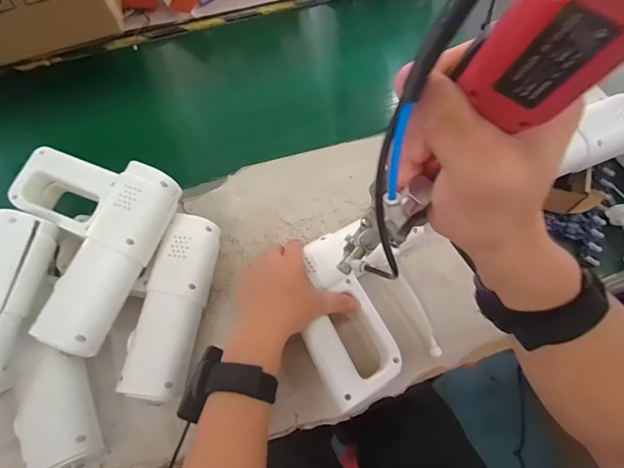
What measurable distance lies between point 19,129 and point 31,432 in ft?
2.127

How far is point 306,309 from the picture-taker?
400 millimetres

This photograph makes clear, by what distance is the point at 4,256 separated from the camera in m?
0.373

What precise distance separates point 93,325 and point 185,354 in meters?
0.100

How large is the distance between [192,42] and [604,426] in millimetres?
902

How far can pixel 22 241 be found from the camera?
1.259 ft

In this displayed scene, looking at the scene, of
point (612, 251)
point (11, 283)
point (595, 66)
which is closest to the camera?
point (595, 66)

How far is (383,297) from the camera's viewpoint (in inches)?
18.66

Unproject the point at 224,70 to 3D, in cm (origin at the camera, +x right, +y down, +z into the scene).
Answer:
(-20.1, -37.5, 84.5)

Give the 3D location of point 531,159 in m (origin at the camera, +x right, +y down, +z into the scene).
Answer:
(0.094, -0.032, 0.160)

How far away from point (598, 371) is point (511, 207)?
0.542ft

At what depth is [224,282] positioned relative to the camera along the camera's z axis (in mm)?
492

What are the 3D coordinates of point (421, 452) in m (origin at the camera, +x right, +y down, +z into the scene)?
(0.163, 0.326, 0.561)

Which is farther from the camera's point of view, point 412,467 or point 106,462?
point 412,467

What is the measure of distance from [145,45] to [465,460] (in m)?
0.968

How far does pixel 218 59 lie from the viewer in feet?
2.730

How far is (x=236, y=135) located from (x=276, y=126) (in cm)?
9.8

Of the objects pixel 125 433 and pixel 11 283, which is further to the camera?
pixel 125 433

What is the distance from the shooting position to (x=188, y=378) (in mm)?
406

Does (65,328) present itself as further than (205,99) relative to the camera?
No

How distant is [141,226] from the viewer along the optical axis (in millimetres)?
409

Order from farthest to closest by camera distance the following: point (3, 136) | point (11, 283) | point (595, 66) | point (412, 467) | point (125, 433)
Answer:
point (3, 136) → point (412, 467) → point (125, 433) → point (11, 283) → point (595, 66)

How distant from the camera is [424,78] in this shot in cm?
14.0
